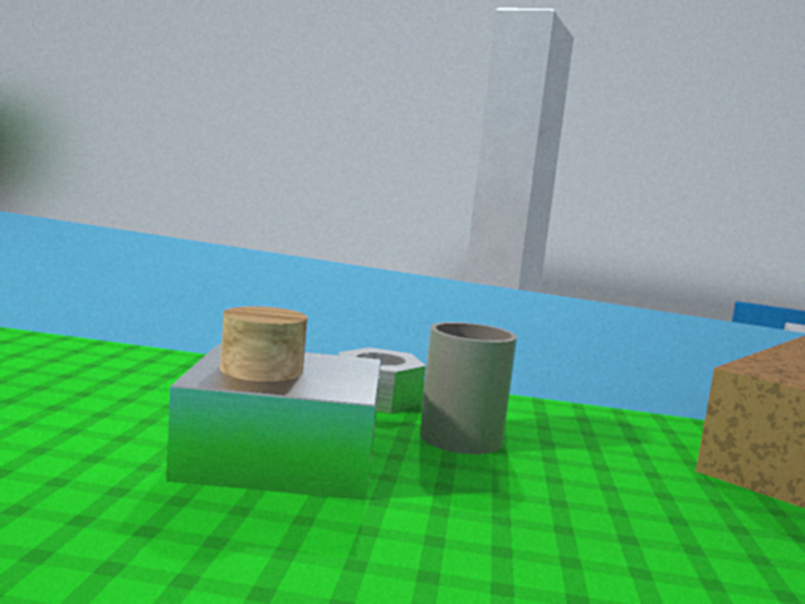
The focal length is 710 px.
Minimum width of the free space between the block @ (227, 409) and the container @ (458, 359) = 2.0 cm
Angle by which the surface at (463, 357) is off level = 90°
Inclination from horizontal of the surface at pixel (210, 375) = 0°
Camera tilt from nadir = 80°
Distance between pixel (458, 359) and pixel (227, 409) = 9.6 cm
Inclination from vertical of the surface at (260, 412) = 0°
